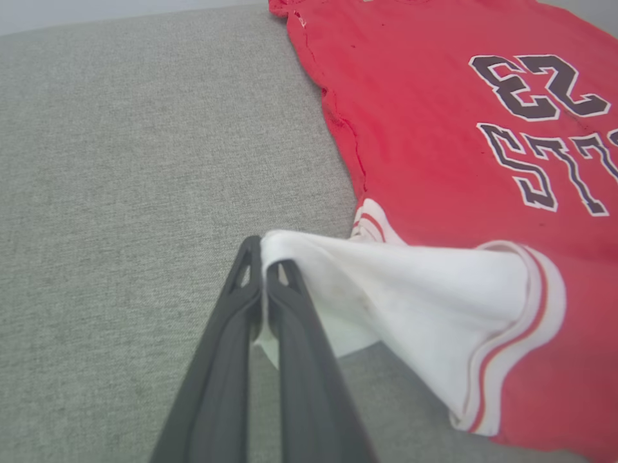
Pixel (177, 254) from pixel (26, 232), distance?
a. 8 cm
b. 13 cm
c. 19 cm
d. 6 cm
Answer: a
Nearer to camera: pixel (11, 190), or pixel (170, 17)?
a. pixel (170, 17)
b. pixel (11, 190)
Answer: b
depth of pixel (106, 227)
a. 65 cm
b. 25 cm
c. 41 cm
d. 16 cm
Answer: d
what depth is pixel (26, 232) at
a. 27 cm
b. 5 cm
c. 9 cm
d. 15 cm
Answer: d
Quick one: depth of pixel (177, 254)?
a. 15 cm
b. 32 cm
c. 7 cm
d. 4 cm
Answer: a
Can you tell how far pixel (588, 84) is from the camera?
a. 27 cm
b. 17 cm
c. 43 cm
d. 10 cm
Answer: a
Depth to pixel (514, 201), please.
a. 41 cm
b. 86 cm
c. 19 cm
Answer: c
